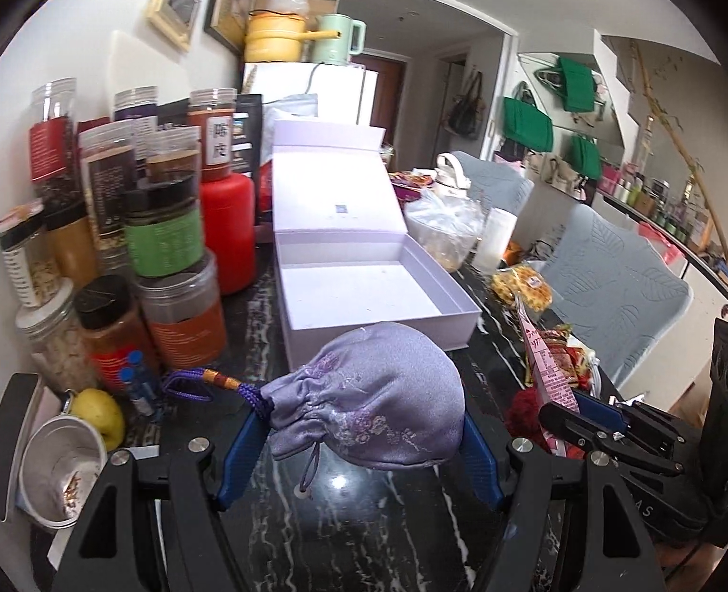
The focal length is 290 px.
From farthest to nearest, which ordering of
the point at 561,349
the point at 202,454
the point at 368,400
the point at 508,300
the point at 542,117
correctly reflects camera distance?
the point at 542,117
the point at 508,300
the point at 561,349
the point at 368,400
the point at 202,454

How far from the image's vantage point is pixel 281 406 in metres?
0.088

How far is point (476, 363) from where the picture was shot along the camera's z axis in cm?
33.8

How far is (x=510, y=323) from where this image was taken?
0.421m

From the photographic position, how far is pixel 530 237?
2.092 meters

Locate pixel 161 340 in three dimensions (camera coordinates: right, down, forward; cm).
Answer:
(-18.6, 3.9, 22.1)

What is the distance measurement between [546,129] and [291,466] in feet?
7.745

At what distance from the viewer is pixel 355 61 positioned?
2960mm

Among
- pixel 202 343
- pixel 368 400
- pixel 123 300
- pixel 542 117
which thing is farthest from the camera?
pixel 542 117

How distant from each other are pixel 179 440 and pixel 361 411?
21.5cm

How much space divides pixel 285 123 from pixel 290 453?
560 millimetres

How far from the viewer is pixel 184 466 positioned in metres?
0.058

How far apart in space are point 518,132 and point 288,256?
190.1 centimetres

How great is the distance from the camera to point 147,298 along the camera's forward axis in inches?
7.69

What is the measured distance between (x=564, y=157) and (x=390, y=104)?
8.092ft

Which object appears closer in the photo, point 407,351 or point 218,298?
point 407,351

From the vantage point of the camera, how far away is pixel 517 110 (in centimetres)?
149.9

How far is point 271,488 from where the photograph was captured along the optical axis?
0.603 feet

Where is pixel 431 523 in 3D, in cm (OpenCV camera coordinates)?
(5.5, 17.8, 17.5)

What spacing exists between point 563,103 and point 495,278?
229.6cm

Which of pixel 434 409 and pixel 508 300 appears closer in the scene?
pixel 434 409

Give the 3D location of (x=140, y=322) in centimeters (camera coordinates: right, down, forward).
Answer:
(-20.3, 2.2, 20.7)

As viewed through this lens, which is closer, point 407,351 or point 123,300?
point 407,351
